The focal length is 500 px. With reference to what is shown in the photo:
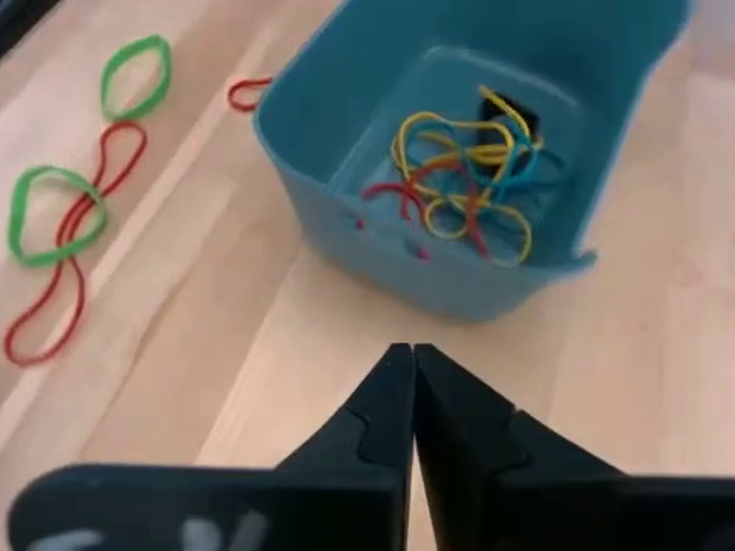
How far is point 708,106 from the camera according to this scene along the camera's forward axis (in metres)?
0.325

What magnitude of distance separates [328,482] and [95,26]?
0.398 meters

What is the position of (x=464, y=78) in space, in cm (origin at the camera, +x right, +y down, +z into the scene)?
(6.1, -12.5, 31.7)

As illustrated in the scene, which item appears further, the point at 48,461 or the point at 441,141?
the point at 441,141

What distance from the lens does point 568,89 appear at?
309mm

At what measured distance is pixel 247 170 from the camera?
284 mm

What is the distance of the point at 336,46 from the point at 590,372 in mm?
195

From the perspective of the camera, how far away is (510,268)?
17.0 centimetres

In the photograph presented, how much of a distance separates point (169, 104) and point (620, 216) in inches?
10.87

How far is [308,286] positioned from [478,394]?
0.588 feet

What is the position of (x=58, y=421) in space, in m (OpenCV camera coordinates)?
(-0.138, 0.065, 0.215)

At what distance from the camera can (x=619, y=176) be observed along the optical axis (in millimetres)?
295

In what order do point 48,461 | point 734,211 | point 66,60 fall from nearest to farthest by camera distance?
point 48,461
point 734,211
point 66,60

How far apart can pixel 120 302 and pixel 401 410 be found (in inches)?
8.37

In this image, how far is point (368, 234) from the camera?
0.199 m

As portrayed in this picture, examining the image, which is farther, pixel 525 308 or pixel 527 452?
pixel 525 308

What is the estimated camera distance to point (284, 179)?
0.641ft

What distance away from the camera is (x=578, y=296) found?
0.845 feet

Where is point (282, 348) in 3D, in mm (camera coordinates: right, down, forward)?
(-41, 35, 237)

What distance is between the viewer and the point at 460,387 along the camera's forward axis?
0.082 m

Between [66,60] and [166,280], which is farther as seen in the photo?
[66,60]

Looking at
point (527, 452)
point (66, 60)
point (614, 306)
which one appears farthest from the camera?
point (66, 60)

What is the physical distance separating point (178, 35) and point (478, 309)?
275 mm
